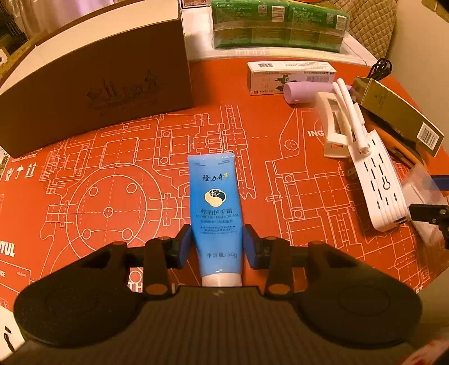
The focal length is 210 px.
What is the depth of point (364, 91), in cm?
17.8
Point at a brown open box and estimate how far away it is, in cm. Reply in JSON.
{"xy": [95, 81], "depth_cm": 18.3}
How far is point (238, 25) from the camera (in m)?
0.285
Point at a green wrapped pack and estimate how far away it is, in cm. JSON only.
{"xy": [277, 25], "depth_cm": 28.4}
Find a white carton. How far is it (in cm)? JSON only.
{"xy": [289, 74], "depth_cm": 23.8}
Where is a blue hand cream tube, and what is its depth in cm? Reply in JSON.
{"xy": [215, 202], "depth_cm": 16.3}
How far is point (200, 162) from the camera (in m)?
0.182
